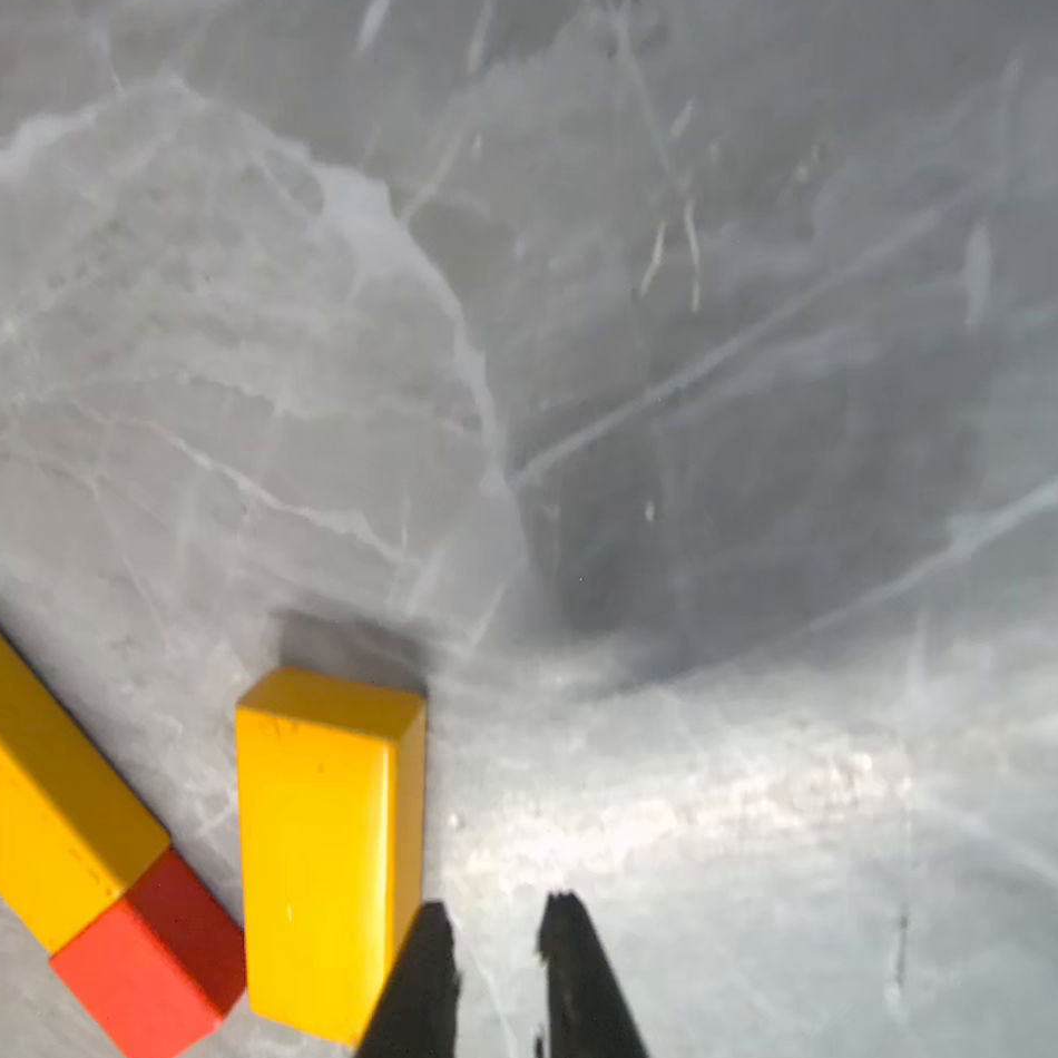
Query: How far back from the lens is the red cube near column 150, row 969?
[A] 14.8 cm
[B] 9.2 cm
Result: [A]
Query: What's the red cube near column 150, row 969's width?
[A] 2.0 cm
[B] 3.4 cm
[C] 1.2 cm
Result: [B]
